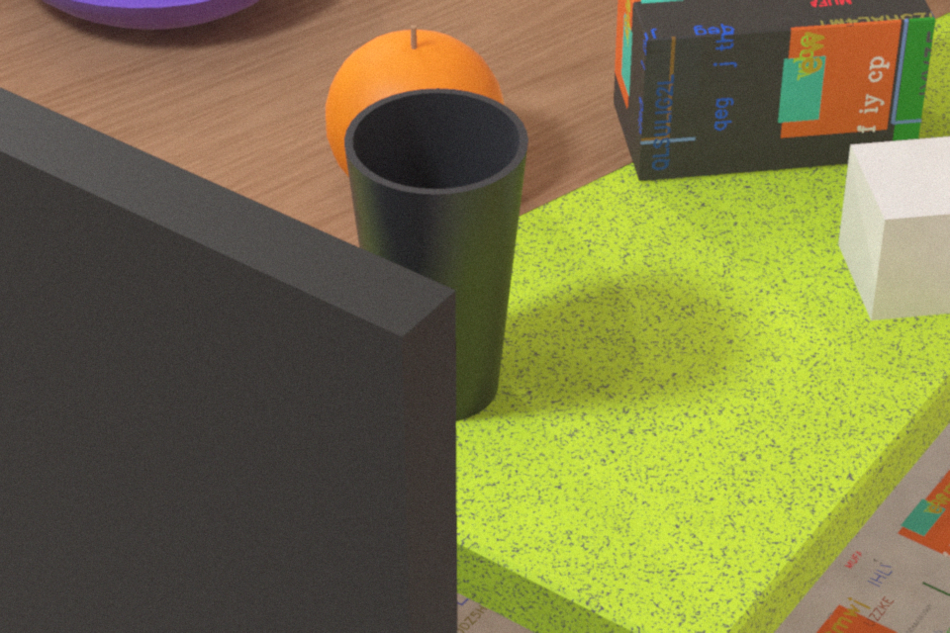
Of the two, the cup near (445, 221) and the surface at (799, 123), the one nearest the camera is the cup near (445, 221).
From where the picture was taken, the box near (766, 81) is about 1.00 meters away.
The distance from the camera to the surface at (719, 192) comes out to 1.02 meters.
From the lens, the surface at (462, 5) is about 1.13 meters away.
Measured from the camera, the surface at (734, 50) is 0.99 meters away.
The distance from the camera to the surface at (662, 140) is 1.01 meters.
